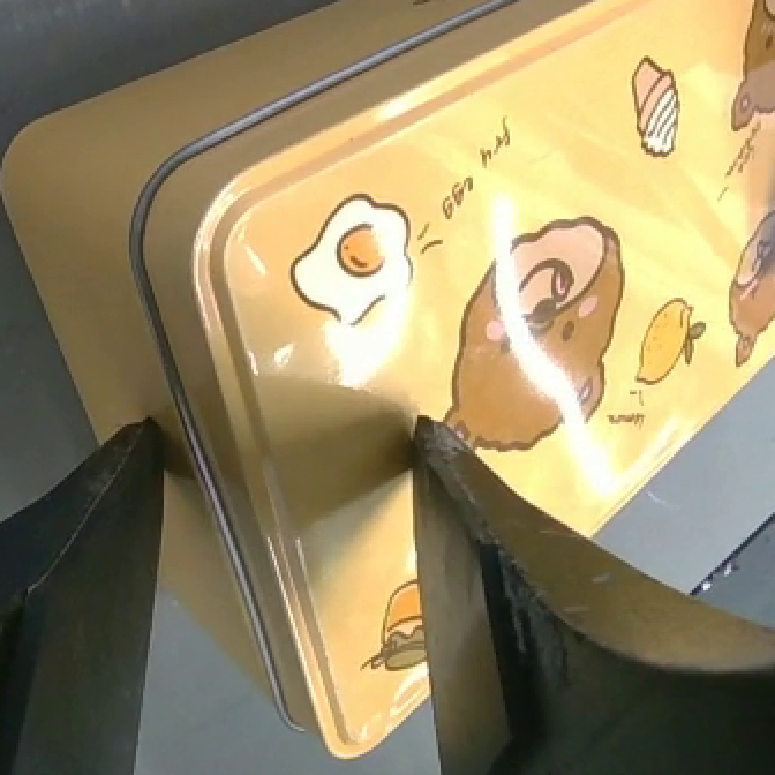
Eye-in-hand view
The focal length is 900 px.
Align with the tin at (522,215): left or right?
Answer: right
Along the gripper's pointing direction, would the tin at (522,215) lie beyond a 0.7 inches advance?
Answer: Yes
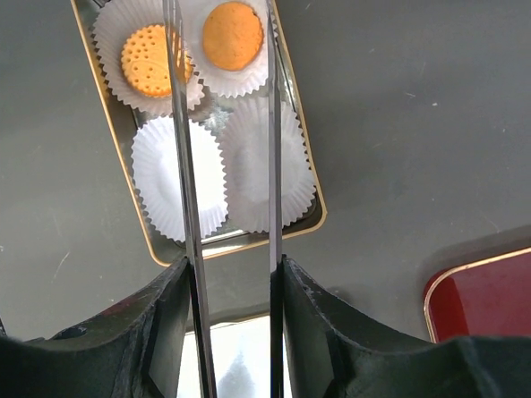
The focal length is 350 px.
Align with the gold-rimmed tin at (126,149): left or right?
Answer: left
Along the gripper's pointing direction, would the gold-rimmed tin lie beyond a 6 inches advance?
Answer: No
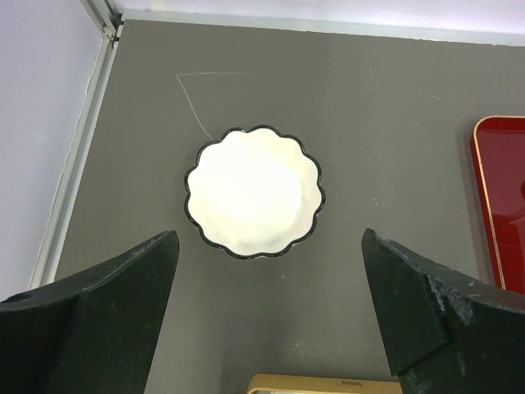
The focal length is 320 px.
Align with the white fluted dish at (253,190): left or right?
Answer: left
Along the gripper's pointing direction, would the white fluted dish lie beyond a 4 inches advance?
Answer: Yes
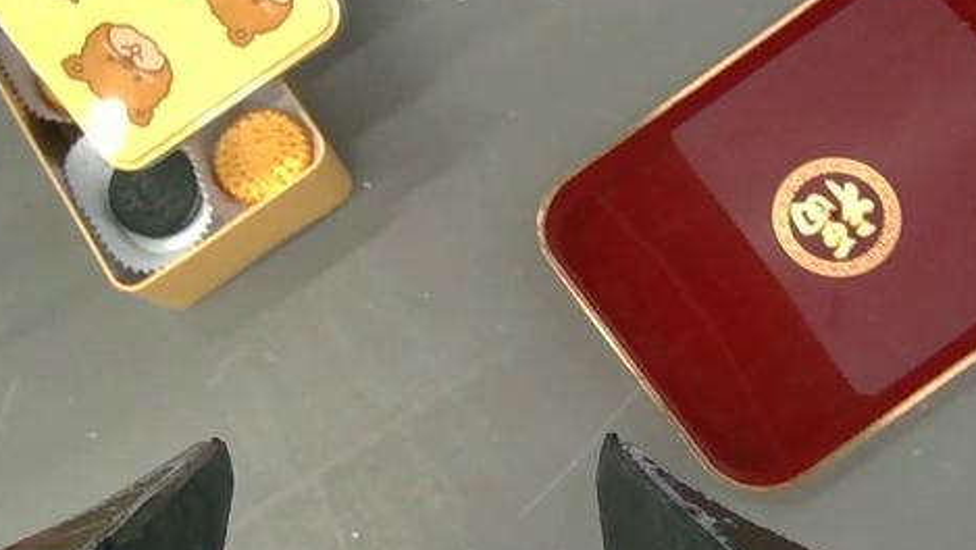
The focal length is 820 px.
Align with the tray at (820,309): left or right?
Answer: right
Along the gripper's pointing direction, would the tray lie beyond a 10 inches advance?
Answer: No
